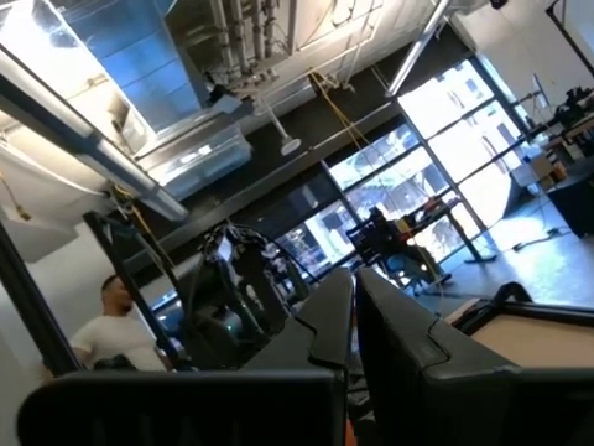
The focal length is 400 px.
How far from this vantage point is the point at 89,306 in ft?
12.858

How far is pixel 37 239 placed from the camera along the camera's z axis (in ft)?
12.562

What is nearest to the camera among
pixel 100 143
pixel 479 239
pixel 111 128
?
pixel 100 143

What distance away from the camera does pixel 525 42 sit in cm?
401.5

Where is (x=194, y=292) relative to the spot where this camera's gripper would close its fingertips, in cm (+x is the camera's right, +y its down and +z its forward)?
(-15.6, 7.8, 45.5)

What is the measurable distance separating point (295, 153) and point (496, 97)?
100.79 inches

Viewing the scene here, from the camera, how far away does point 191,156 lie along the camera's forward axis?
14.265 ft

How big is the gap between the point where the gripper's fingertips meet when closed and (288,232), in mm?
4680

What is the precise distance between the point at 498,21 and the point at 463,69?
75.6 cm

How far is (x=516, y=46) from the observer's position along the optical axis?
413.7 cm

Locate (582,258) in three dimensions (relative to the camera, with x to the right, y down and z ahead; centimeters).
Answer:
(216.1, 26.8, 291.4)

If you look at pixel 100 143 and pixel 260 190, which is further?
pixel 260 190

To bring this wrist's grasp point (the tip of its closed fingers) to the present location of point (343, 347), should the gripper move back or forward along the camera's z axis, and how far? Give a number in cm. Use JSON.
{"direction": "back", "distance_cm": 4.3}

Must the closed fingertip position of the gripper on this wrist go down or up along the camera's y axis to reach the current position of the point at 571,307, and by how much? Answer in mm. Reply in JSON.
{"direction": "down", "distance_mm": 112}

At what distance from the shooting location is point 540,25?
3.793 meters

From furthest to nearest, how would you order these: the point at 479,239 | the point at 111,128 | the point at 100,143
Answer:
the point at 479,239 → the point at 111,128 → the point at 100,143

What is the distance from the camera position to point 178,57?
2.914 meters

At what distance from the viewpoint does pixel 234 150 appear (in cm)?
465.3

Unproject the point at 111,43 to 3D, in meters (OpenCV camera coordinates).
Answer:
(-1.127, -1.093, 2.525)

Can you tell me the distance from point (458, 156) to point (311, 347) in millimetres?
5162

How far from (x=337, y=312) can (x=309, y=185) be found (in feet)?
15.788

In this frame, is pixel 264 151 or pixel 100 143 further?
pixel 264 151

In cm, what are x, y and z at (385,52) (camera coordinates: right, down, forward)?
(107.5, -206.3, 482.6)

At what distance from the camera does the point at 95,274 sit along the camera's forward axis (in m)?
3.966

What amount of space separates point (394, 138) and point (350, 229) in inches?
49.43

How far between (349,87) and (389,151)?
94.6 cm

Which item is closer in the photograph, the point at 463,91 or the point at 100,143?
the point at 100,143
